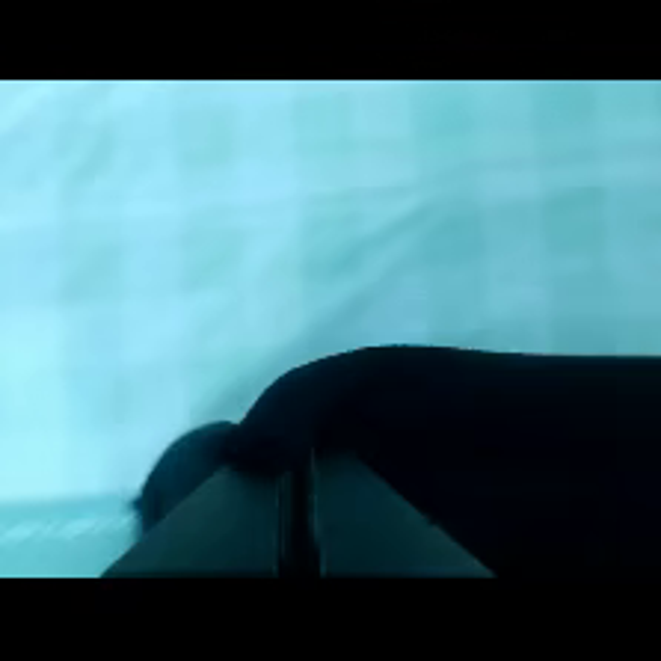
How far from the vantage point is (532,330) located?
42.9 centimetres

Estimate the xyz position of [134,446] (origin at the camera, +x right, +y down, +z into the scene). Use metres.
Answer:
(-0.118, 0.070, 0.426)

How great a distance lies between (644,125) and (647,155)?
0.70 inches

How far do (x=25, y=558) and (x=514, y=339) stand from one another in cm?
32.4

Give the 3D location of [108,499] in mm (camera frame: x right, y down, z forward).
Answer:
(-134, 102, 425)

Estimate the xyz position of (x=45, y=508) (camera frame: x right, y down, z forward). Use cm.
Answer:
(-17.2, 10.8, 42.5)

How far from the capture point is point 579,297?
16.90 inches

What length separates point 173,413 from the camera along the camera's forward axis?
42.7 centimetres

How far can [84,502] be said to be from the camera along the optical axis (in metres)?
0.425

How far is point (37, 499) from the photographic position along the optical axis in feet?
1.396

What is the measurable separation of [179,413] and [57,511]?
95 millimetres

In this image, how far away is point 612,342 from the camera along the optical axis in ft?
1.407

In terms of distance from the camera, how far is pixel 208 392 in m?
0.428

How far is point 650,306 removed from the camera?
16.88 inches

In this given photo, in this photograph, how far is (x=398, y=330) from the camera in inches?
16.89
